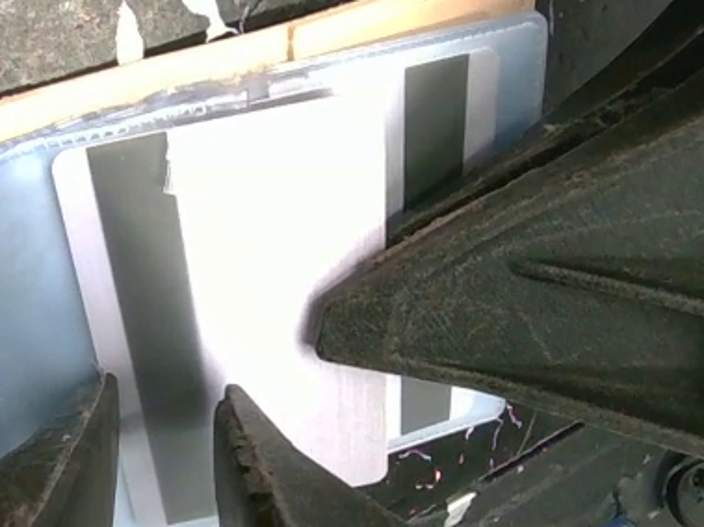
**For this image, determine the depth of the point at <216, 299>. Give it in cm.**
15cm.

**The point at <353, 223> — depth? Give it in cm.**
15cm.

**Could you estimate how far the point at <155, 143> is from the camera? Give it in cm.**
13cm.

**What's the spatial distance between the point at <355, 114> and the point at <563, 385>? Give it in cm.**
6cm.

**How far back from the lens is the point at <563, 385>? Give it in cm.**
15cm.

